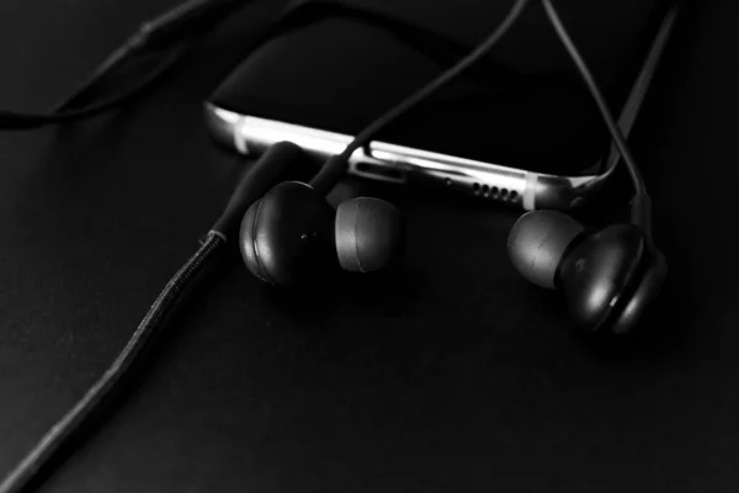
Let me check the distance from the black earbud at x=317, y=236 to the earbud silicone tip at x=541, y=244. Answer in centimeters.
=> It comes to 3.3 centimeters.
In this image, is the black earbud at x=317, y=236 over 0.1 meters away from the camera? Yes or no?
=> yes
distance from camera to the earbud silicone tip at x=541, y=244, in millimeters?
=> Maybe 186 millimeters.
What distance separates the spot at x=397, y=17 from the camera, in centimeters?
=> The camera is 24.0 centimeters from the spot at x=397, y=17.
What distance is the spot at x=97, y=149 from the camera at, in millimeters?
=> Depth: 230 millimeters.
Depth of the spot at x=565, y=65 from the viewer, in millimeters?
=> 224 millimeters.
